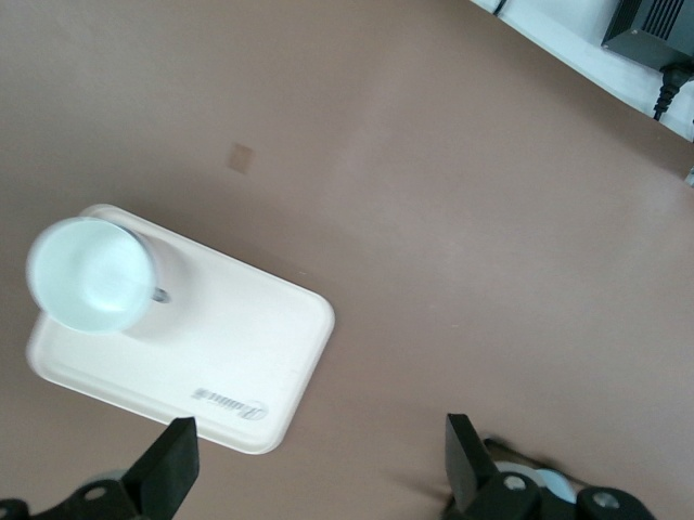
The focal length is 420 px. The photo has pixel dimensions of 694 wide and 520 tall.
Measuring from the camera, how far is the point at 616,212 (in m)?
0.52

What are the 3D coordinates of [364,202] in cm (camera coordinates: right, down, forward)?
(1.7, -7.3, 49.2)

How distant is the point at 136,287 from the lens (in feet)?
1.51

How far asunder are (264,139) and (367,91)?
0.422ft

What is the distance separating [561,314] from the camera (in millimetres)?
532

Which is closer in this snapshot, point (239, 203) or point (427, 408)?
point (239, 203)

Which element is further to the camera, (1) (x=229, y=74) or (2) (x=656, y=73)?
(2) (x=656, y=73)

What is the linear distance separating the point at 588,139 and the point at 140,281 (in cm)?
54.5

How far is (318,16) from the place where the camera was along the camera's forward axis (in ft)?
1.51

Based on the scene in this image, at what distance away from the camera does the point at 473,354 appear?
1.742 feet

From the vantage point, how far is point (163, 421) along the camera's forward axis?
1.672 feet

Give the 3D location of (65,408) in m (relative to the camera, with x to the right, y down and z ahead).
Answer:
(-0.342, 0.173, 0.500)

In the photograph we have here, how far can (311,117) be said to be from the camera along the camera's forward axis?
1.555ft

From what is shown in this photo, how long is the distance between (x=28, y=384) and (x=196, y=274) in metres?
0.24

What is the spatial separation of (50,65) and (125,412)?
400 millimetres

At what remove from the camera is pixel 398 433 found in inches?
21.20

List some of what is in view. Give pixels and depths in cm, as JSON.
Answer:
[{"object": "pale bluish-white cup", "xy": [90, 274], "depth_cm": 46.0}, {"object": "cream tray", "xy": [261, 359], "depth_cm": 50.8}]

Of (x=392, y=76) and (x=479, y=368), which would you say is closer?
(x=392, y=76)
